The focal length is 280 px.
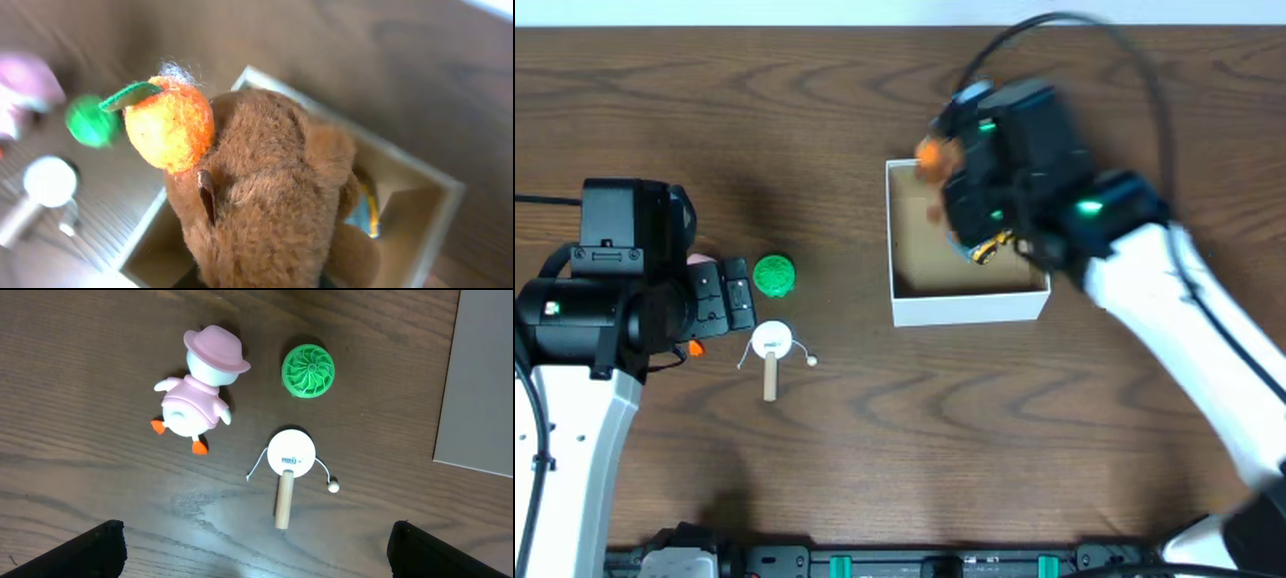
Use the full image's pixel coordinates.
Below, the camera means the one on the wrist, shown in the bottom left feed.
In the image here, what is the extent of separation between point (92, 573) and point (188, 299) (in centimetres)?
27.4

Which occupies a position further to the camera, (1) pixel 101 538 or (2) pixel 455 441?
(2) pixel 455 441

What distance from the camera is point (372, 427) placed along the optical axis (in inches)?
11.75

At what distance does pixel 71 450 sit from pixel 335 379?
11.41 inches

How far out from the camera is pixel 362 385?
0.973ft

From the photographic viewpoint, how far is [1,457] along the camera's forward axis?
0.284 m

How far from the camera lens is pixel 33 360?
282mm

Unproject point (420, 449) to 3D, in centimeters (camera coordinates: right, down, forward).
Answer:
(17.9, 1.7, 30.2)

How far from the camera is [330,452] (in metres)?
0.298

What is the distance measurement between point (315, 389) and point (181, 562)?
23.0 centimetres

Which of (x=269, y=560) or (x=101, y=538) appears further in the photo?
(x=269, y=560)

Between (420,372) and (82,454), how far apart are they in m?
0.372

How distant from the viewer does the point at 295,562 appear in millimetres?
301

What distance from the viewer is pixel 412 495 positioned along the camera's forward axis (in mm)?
303

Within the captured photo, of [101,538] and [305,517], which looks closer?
[101,538]

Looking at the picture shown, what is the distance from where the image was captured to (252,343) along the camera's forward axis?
29.0 centimetres

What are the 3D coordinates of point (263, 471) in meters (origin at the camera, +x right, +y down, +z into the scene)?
(0.007, 0.040, 0.296)
